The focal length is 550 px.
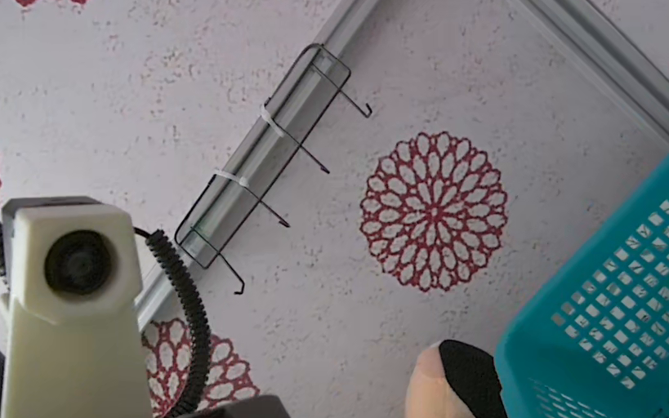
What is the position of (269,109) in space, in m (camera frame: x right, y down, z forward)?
(-0.070, -0.095, 0.589)

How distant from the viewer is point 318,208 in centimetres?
62.5

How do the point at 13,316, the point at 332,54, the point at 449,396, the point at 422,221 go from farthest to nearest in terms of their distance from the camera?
the point at 422,221
the point at 332,54
the point at 449,396
the point at 13,316

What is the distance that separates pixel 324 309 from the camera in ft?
2.071

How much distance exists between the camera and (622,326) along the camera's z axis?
1.360 feet

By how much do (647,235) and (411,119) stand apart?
0.938 ft

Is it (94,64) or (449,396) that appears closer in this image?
(449,396)

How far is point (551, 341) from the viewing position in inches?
16.69

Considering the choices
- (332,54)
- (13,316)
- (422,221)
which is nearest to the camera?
(13,316)

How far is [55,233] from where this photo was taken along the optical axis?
0.145 metres

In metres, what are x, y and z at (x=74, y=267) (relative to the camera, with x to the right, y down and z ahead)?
(-0.072, 0.015, 0.149)

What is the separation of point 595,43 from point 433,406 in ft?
1.318

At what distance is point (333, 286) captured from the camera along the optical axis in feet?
2.068

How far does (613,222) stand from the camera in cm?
41.0

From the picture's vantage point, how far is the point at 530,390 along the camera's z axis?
0.377m

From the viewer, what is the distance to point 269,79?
0.614 meters

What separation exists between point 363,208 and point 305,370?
0.621 feet

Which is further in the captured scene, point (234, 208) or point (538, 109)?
point (538, 109)

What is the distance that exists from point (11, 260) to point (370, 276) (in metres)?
0.510

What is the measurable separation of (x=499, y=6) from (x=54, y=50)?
0.483m

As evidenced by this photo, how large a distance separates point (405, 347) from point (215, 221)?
0.259m

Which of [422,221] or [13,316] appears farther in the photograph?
[422,221]

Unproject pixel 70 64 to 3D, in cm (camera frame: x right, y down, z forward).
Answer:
(-28.4, -14.1, 59.8)
